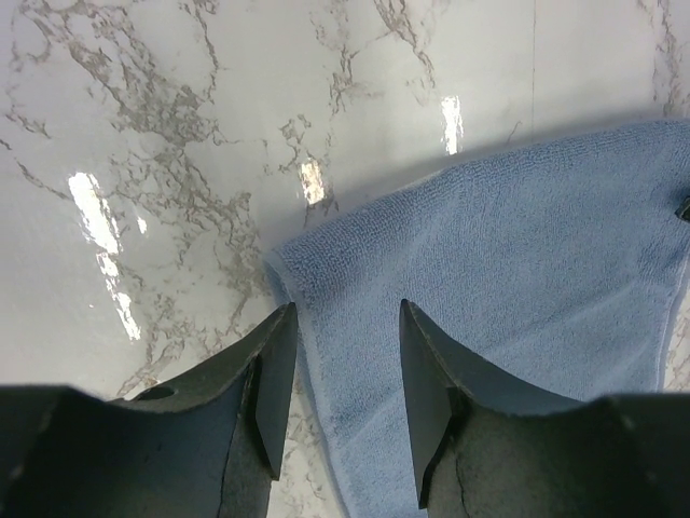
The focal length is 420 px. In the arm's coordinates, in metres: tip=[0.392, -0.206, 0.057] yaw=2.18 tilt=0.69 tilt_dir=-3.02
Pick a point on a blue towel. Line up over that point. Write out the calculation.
Blue towel: at (542, 253)
Spot straight below the gripper: (328, 294)
Gap right in the picture ≈ 0.124 m
Gap up in the picture ≈ 0.001 m
Picture right, in the arm's axes = (cos(yaw), sin(yaw)) = (cos(2.18), sin(2.18)) = (-0.572, 0.820)
Picture up, in the arm's axes = (-sin(yaw), cos(yaw)) = (-0.820, -0.572)
Move = gap right × picture right + gap up × picture up = 0.124 × (-0.572, 0.820) + 0.001 × (-0.820, -0.572) = (-0.072, 0.101) m
New position = tip + move = (0.392, -0.206) + (-0.072, 0.101) = (0.320, -0.105) m
Distance to move = √((-0.072)² + 0.101²) = 0.124 m
Lined up before the move (within 0.02 m)? 0.124 ≥ 0.02, so no
